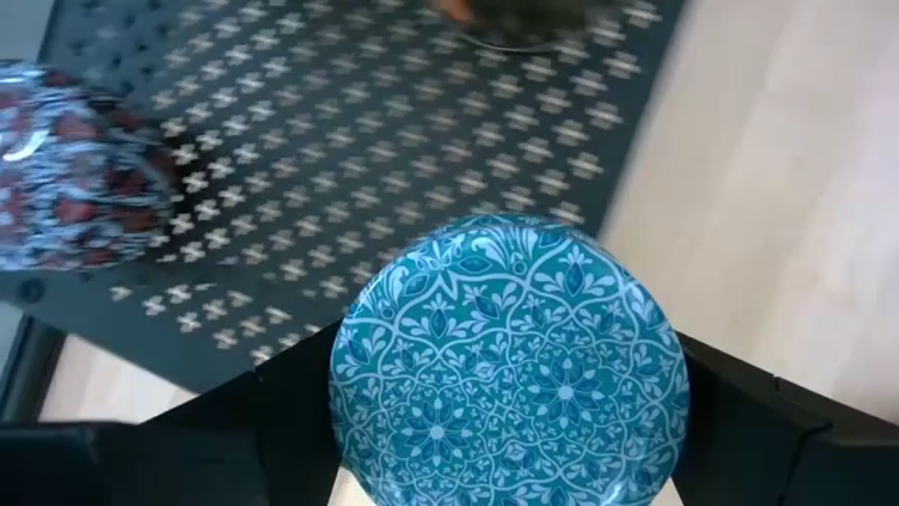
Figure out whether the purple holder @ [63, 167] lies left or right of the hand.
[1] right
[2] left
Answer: 2
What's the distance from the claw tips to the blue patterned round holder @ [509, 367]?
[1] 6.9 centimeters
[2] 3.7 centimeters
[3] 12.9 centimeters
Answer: 2
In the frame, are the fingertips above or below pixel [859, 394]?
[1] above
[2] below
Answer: 1
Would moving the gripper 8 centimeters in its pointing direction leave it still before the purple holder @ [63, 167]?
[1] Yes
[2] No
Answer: 2
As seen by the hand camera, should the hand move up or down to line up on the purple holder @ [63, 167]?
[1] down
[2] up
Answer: 2
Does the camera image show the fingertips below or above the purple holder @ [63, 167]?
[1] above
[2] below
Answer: 2
